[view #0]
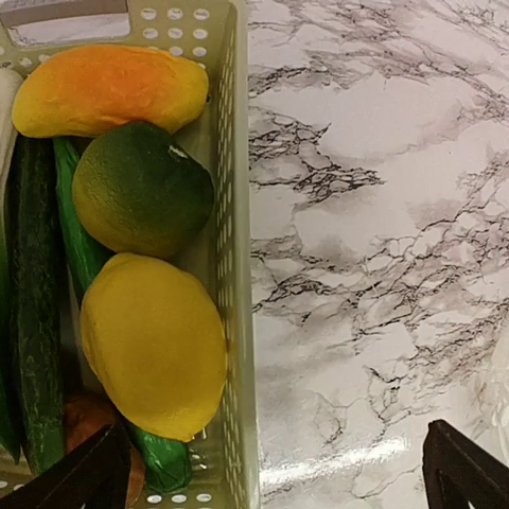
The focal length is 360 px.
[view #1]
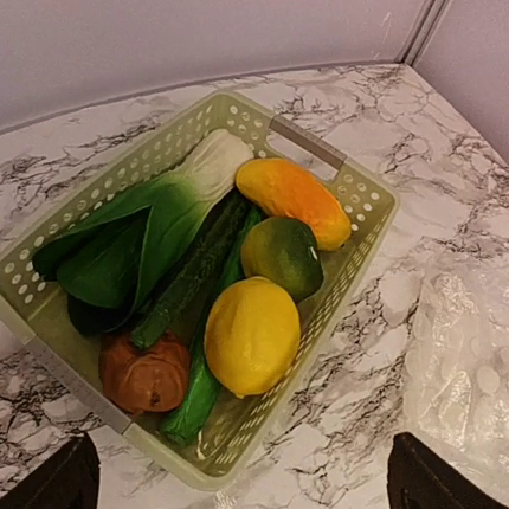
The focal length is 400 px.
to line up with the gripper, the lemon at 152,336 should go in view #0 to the right.
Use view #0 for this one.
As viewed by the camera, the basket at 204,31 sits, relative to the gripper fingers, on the left.
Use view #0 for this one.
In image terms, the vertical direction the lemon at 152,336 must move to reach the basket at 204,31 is up.
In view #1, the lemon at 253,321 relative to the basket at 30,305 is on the right.
